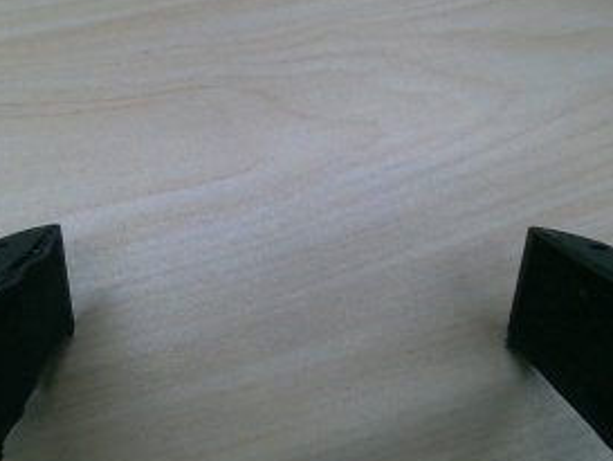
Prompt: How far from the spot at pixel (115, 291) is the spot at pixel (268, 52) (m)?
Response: distance from the spot at pixel (268, 52) to the spot at pixel (115, 291) is roughly 0.078 m

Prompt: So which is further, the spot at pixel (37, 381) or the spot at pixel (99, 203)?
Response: When the spot at pixel (37, 381) and the spot at pixel (99, 203) are compared by camera distance, the farther is the spot at pixel (99, 203).

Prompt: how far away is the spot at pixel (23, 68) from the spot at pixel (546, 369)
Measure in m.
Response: The spot at pixel (546, 369) and the spot at pixel (23, 68) are 0.143 m apart.

